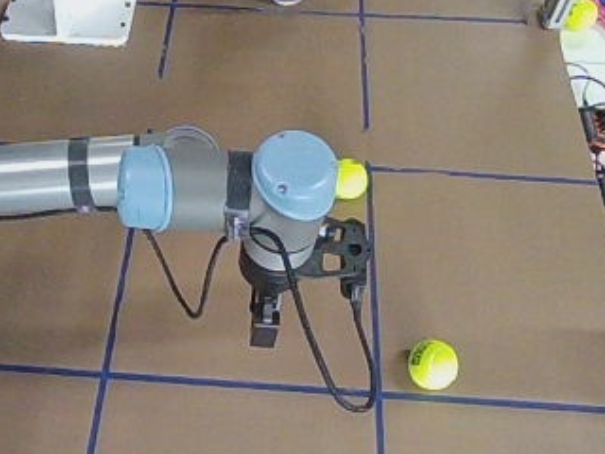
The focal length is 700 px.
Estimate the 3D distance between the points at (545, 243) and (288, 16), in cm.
67.6
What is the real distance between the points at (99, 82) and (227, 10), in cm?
32.0
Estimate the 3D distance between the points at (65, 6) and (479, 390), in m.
1.025
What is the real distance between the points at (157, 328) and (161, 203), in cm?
50.6
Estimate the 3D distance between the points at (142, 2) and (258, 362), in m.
0.813
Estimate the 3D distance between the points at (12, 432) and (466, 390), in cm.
64.8
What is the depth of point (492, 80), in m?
1.355
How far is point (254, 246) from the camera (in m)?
0.693
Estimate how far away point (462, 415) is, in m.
0.986
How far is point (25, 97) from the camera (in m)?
1.328
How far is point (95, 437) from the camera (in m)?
0.973
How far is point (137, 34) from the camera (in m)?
1.427
